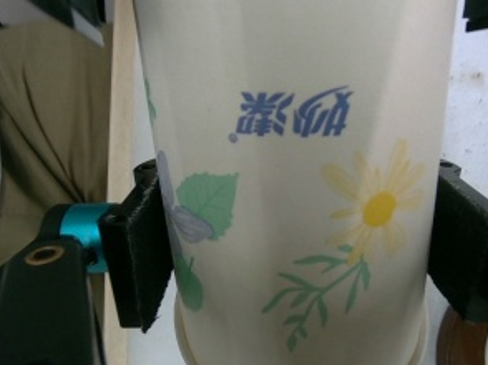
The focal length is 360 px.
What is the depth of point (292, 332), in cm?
7.5
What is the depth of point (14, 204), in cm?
27.2
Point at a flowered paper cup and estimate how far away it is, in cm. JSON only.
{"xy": [289, 166], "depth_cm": 6.3}
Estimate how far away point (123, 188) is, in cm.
19.8
